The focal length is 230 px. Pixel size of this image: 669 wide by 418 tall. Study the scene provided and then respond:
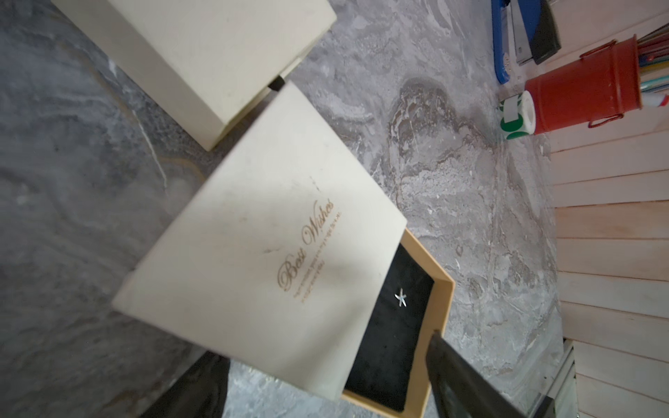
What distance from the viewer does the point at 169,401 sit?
0.065 meters

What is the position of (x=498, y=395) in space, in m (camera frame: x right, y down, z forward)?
(0.047, 0.046, 0.064)

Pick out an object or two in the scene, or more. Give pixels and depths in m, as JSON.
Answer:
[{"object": "drawer-style jewelry box", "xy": [253, 235], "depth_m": 0.080}, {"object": "drawer", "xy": [439, 307], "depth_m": 0.161}]

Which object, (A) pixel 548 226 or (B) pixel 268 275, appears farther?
(A) pixel 548 226

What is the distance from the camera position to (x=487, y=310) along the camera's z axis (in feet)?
0.882

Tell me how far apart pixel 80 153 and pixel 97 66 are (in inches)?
1.23

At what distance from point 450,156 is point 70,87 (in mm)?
261

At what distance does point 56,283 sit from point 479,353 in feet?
1.086

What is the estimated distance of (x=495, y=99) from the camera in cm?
31.1

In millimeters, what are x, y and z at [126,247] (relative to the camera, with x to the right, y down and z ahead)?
(-77, 12, 89)

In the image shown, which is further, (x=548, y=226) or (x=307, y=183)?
(x=548, y=226)

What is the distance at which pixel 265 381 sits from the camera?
0.382 feet

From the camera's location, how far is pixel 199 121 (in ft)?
0.285

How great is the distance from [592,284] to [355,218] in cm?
66.3

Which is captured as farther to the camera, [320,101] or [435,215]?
[435,215]

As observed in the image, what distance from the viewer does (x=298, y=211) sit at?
91mm

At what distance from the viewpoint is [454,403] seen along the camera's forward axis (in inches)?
3.06

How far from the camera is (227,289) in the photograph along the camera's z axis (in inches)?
2.92
